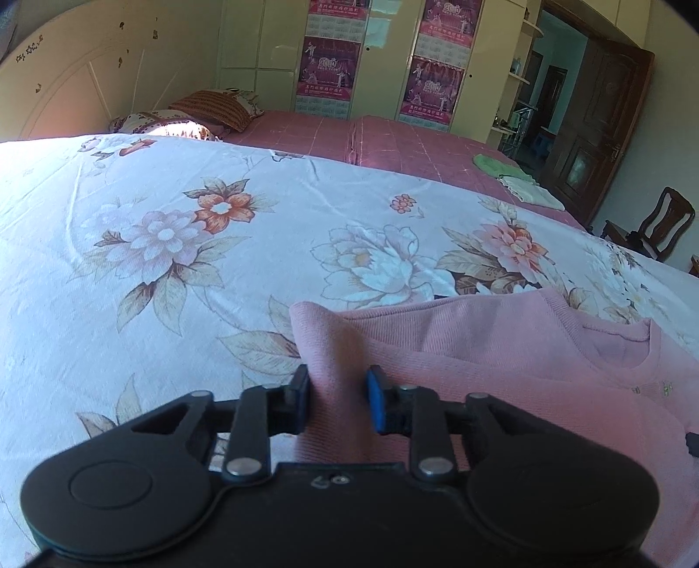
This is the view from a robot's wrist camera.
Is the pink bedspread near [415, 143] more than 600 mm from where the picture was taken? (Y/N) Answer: Y
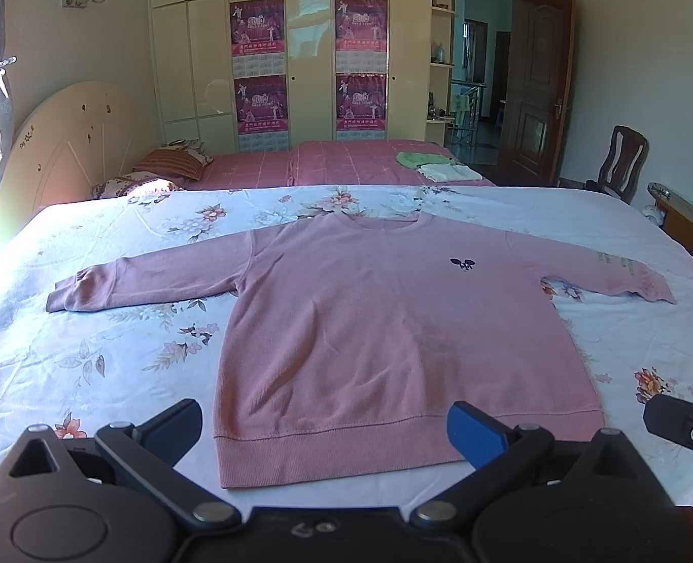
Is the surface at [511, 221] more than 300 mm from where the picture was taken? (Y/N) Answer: Y
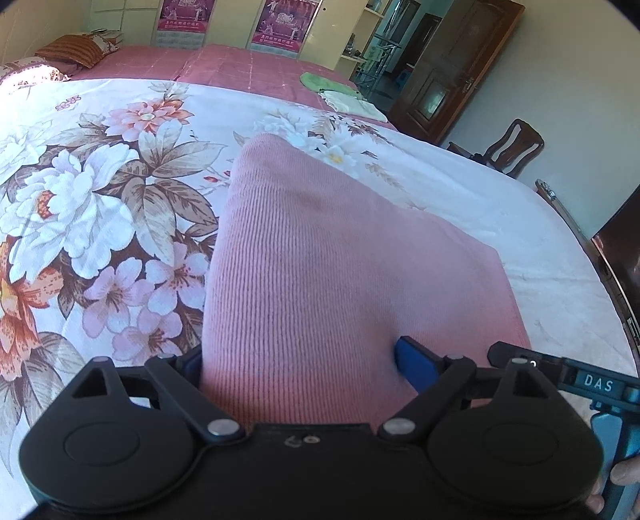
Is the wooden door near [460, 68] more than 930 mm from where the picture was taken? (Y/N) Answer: Y
